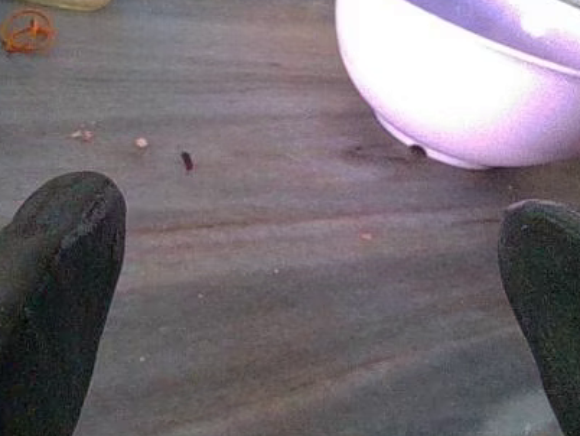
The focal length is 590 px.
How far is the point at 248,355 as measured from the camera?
0.14 metres

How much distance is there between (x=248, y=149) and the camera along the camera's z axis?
213 mm

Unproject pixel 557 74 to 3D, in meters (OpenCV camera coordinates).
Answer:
(0.084, -0.045, 0.182)

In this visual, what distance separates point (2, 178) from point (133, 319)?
0.06m

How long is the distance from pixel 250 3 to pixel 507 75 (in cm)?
20.6

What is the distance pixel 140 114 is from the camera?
0.21 meters

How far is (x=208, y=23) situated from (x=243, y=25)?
0.86 inches

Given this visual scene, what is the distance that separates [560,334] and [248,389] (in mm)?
72

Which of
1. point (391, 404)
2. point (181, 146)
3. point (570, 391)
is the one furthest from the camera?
point (181, 146)

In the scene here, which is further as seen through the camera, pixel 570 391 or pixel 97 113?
pixel 97 113

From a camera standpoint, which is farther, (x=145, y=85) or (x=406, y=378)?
(x=145, y=85)

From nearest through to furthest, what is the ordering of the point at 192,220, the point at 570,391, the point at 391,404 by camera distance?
the point at 570,391, the point at 391,404, the point at 192,220

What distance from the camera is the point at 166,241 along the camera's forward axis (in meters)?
0.16

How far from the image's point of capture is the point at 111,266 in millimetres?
92

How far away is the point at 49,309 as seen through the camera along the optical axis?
68mm

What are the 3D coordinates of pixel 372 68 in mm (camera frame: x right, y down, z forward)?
(31, -57, 220)

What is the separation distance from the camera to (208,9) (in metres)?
0.32

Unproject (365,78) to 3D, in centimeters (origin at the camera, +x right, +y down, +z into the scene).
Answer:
(3.0, -5.5, 22.8)

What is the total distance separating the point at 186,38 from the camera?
0.912 feet

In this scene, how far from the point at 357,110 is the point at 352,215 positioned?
8.4 cm

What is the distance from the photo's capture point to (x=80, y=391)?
81 mm

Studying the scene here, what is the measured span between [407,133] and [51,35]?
0.513ft

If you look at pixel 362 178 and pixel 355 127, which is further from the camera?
pixel 355 127
